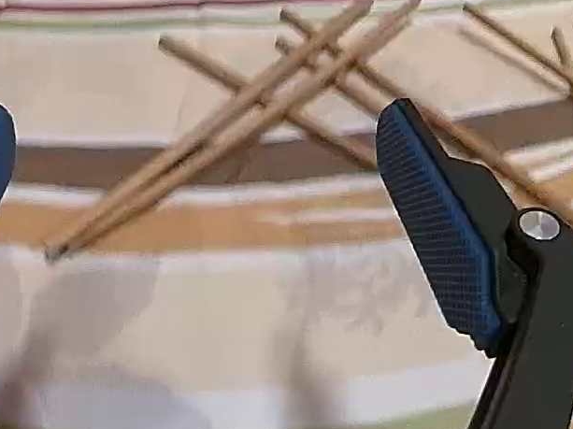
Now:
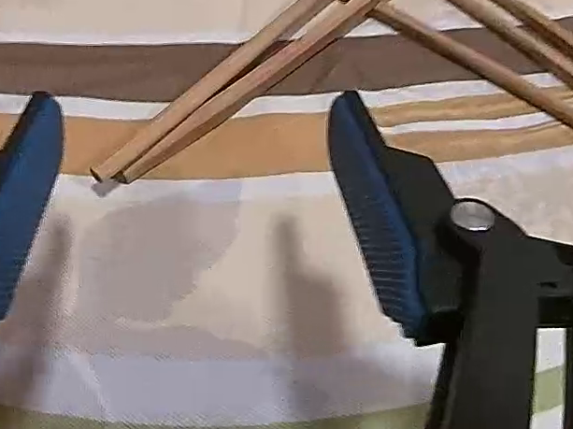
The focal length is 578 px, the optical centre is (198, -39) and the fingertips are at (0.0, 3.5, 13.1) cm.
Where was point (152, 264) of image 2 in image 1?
[87, 324]
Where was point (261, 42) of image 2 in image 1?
[189, 142]
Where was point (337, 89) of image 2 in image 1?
[248, 184]
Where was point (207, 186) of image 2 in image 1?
[133, 261]
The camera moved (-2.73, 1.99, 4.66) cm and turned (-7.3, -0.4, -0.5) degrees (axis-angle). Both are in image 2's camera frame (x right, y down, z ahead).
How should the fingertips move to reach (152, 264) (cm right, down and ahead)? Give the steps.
Match in image 1: (87, 324)
Lens distortion: too large to triangulate
Depth by eye ≈ 14.5 cm
Right of the camera ≈ -1.3 cm
Down from the camera ≈ 8.5 cm
Offset = (right, down, depth) - fingertips = (-1.3, 8.5, 14.5) - (0.0, 3.5, 13.1) = (-1.3, 5.0, 1.4) cm
Between the fingers? no
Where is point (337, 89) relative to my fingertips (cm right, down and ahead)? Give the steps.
Match in image 1: (248, 184)
Lens distortion: large, but it has little effect on this depth
Corrected for the turn = (248, 184) rotated by (7.3, 0.4, 0.5) degrees = (248, 103)
Disparity in x = 248 - 337 = -89 px
Pixels from centre = 248 - 198 = 50 px
Depth = (focal length * move right - pixels from centre * move ahead) / disparity = (578 * (-2.73) - 50 * 4.66) / (-89) = (-1577.94 - 233) / (-89) = -1810.94 / (-89) = 20.3 cm
Right of the camera ≈ 5.1 cm
Down from the camera ≈ 4.7 cm
Offset = (right, down, depth) - fingertips = (5.1, 4.7, 20.3) - (0.0, 3.5, 13.1) = (5.1, 1.2, 7.2) cm
Between the fingers? no
